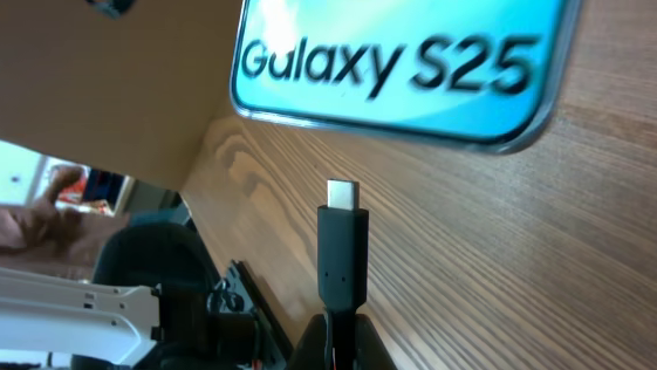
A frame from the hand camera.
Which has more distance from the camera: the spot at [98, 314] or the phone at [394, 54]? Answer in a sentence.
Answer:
The spot at [98, 314] is farther.
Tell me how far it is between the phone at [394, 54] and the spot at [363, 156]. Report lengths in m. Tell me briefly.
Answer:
Around 0.391 metres.
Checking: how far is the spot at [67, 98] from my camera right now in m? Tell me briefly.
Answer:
0.765 metres or so.
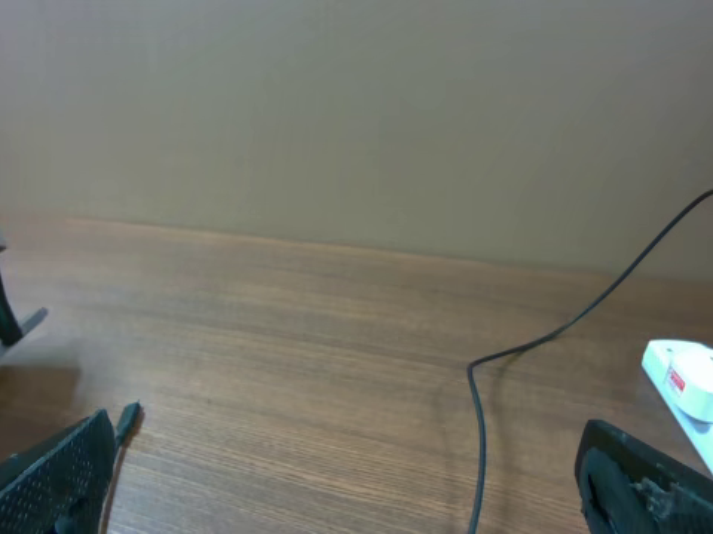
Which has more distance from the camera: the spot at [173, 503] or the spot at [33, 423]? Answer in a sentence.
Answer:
The spot at [33, 423] is farther.
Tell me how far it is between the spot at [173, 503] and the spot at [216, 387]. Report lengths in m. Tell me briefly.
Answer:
Around 0.109 metres.
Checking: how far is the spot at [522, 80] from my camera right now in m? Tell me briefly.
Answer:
0.522 metres or so.
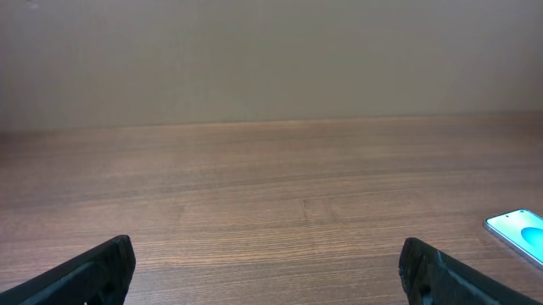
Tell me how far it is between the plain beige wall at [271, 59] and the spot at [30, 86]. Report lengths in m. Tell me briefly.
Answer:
Around 0.492 metres.
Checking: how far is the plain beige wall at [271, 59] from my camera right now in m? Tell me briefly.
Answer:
0.564 metres or so.
